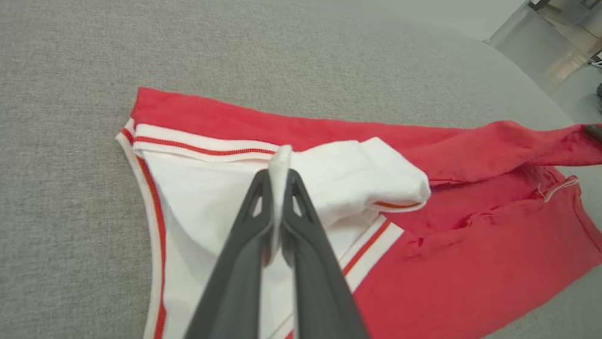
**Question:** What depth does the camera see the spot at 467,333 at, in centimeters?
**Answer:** Roughly 19.6 centimeters from the viewpoint.

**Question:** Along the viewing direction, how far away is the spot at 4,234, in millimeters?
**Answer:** I'd estimate 114 millimeters.

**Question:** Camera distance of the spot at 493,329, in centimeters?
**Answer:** Its depth is about 21.0 centimeters.

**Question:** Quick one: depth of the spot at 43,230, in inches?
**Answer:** I'd estimate 4.8 inches.

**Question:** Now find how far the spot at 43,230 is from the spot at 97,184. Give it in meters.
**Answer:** It comes to 0.032 meters.

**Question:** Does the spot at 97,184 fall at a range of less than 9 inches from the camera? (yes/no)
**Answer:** yes

